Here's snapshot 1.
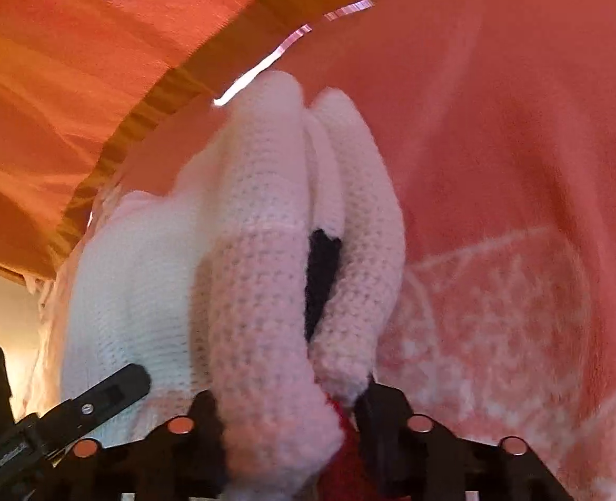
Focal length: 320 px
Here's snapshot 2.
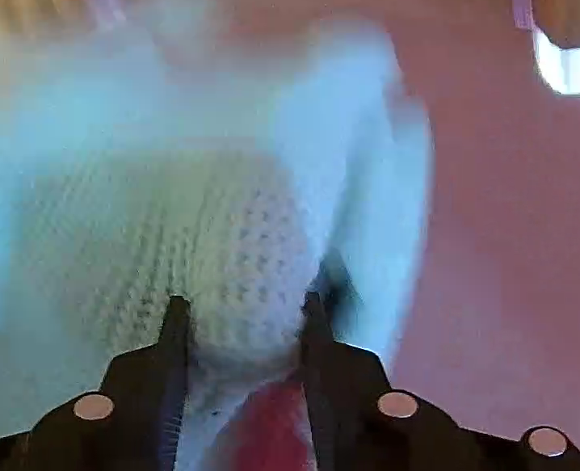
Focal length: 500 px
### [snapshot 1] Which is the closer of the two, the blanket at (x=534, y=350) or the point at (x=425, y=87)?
The blanket at (x=534, y=350)

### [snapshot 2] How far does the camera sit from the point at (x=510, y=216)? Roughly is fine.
26 centimeters

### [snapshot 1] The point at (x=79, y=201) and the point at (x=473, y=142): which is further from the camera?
The point at (x=79, y=201)

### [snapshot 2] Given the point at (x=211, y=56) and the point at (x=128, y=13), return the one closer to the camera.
The point at (x=211, y=56)

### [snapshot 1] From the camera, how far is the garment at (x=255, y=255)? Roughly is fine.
10 centimeters

